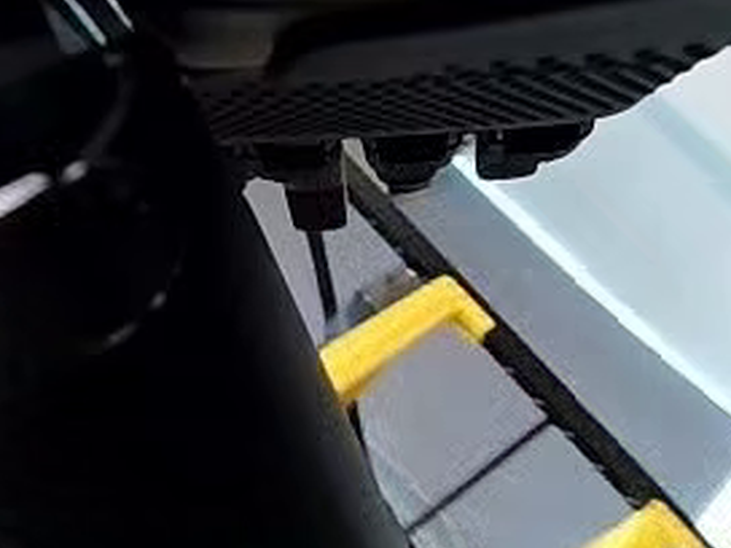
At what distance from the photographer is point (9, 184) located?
0.056 meters

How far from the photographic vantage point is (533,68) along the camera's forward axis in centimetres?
7.3

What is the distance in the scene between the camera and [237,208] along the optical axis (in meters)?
0.064

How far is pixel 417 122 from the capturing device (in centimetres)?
8.9

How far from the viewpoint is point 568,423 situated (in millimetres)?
997

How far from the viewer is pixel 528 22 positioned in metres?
0.061

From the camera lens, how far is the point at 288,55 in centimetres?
6.2

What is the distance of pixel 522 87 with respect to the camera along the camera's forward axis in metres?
0.079

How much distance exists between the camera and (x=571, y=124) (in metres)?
0.107
